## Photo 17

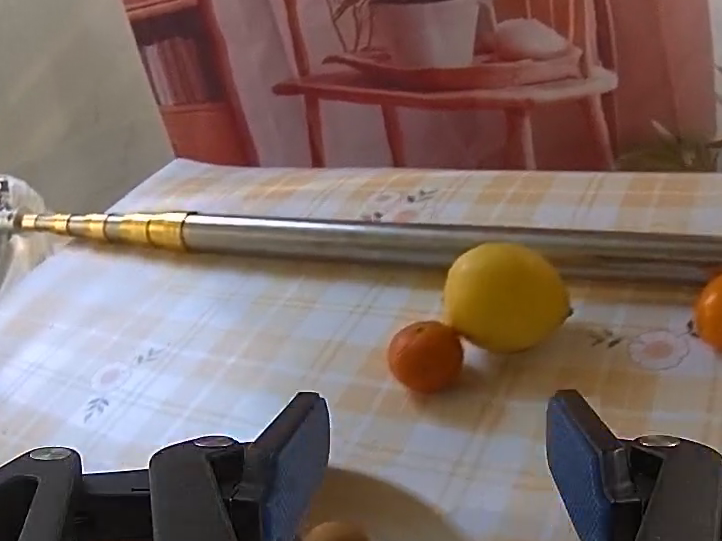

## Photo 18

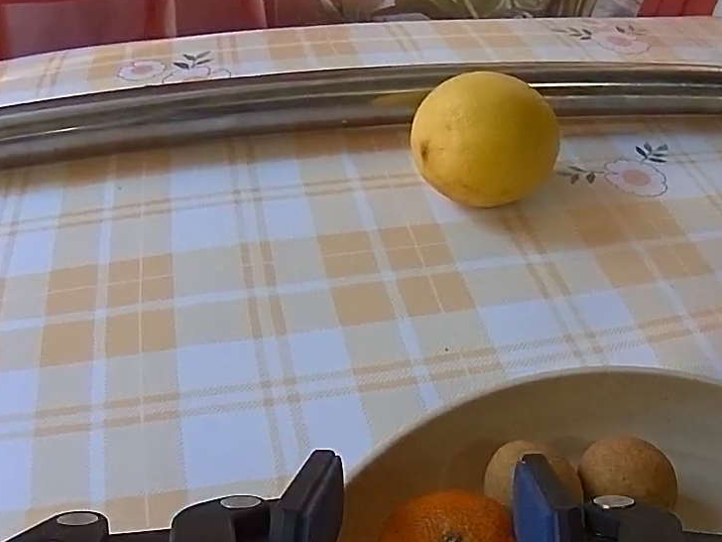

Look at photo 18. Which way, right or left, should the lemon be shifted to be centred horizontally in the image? left
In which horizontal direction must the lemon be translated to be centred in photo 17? left
